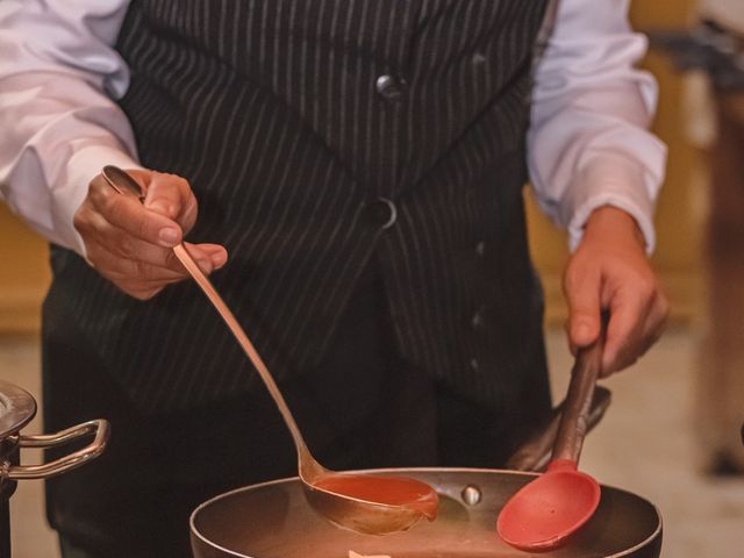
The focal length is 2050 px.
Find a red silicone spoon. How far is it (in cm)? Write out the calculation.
Pixel: (562, 478)
Edge pixels: (534, 550), (603, 334)
Size in pixels = sqrt((603 - 534)^2 + (550 - 334)^2) = 227 px
Real size ≈ 16.6 cm
Distance = focal length * real size / size in pixels = 2050 * 16.6 / 227 = 149.9 cm
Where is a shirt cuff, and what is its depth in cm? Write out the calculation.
Pixel: (79, 187)
Edge pixels: (59, 237), (106, 144)
Size in pixels = sqrt((106 - 59)^2 + (237 - 144)^2) = 104 px
Real size ≈ 8.4 cm
Distance = focal length * real size / size in pixels = 2050 * 8.4 / 104 = 165.6 cm
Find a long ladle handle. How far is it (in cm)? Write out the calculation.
Pixel: (215, 300)
Edge pixels: (113, 165), (306, 451)
Size in pixels = sqrt((306 - 113)^2 + (451 - 165)^2) = 345 px
Real size ≈ 25.3 cm
Distance = focal length * real size / size in pixels = 2050 * 25.3 / 345 = 150.3 cm
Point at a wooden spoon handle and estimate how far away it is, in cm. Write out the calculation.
Pixel: (579, 400)
Edge pixels: (564, 458), (602, 320)
Size in pixels = sqrt((602 - 564)^2 + (458 - 320)^2) = 143 px
Real size ≈ 11.0 cm
Distance = focal length * real size / size in pixels = 2050 * 11.0 / 143 = 157.7 cm
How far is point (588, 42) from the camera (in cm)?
195.5
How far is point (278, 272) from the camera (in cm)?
175.6
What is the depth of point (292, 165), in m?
1.74
